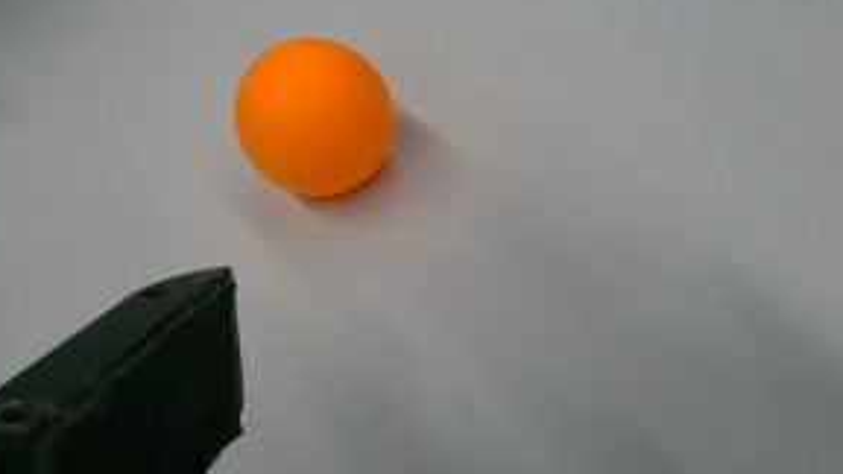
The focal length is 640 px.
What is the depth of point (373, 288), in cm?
15.5
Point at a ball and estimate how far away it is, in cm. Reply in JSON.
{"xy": [314, 115], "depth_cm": 14.7}
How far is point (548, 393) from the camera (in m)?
0.136
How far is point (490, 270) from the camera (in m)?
0.155
